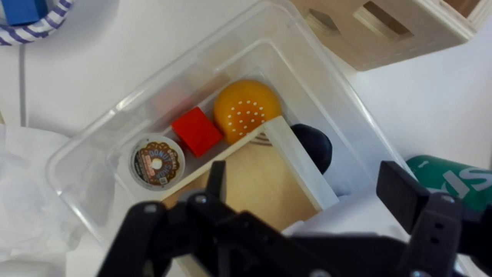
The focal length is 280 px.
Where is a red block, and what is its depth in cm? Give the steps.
Pixel: (196, 131)
Endpoints: (182, 115), (211, 147)
Span in the image = √((211 - 182)² + (147 - 115)²) = 43 px
Actual span ≈ 3.9 cm
Distance = focal length · actual span / span in the image = 280 · 3.9 / 43 = 25.4 cm
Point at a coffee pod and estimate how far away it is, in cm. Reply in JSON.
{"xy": [157, 162], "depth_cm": 24.1}
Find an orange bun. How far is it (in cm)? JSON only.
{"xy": [247, 109], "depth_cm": 26.9}
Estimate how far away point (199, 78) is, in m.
0.213
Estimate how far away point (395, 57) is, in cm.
22.5
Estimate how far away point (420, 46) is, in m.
0.192
